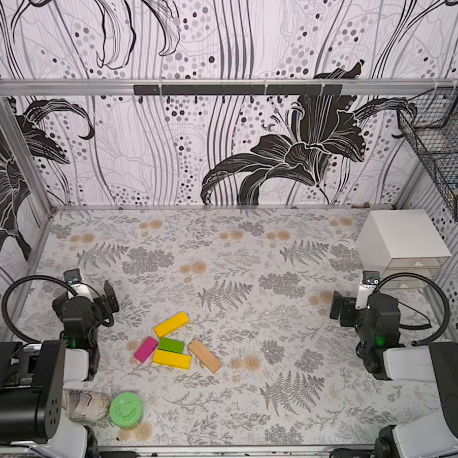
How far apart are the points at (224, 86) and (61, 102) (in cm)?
43.3
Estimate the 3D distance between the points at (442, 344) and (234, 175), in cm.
80.4
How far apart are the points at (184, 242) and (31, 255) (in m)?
0.488
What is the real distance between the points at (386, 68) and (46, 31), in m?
0.819
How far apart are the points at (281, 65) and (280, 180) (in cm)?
37.1
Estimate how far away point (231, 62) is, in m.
0.915
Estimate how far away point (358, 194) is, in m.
1.244
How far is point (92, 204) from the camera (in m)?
1.271
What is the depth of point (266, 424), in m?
0.813
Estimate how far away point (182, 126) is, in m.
1.051
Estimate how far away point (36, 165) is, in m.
1.144
